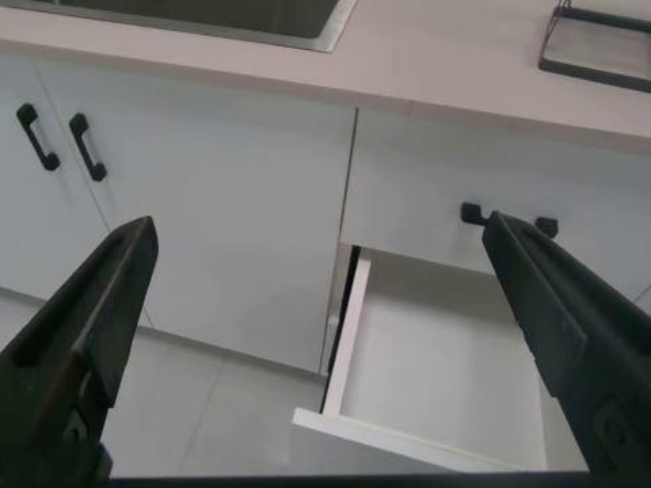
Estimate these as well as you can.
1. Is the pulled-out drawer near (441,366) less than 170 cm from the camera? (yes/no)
yes
